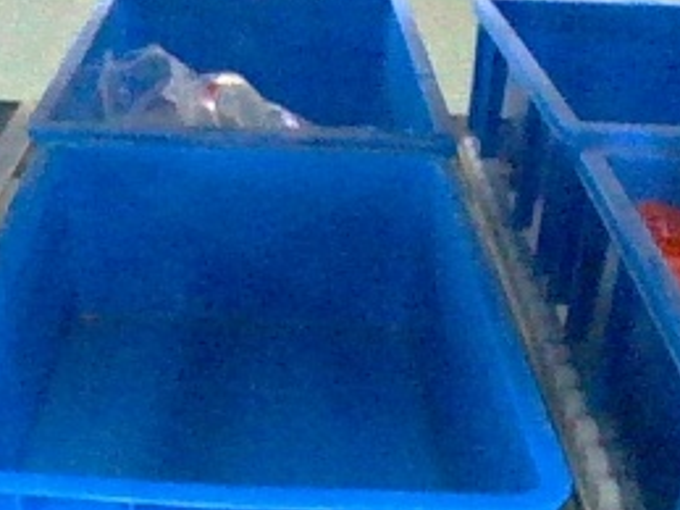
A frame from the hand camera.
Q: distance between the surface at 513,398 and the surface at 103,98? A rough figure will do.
approximately 65cm
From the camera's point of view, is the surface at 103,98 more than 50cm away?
yes
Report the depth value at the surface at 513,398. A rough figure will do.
approximately 57cm
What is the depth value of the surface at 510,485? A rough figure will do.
approximately 56cm
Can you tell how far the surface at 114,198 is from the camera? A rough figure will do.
approximately 85cm
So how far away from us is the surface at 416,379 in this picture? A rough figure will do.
approximately 85cm
